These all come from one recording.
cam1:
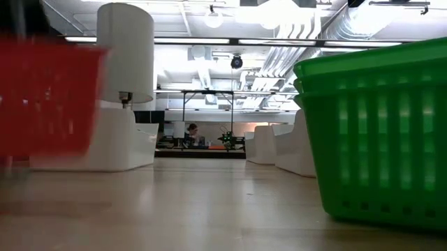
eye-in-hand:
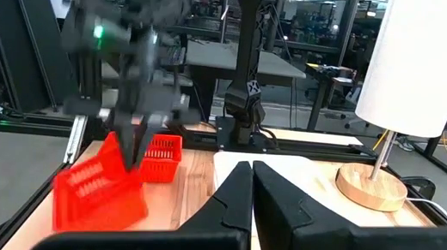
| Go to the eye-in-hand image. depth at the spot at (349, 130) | 342 centimetres |
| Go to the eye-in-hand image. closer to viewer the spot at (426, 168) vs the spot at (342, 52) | the spot at (426, 168) |
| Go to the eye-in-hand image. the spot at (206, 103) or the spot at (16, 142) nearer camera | the spot at (206, 103) |
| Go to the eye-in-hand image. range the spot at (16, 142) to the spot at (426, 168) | 390 centimetres |
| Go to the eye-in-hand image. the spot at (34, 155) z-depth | 204 centimetres |
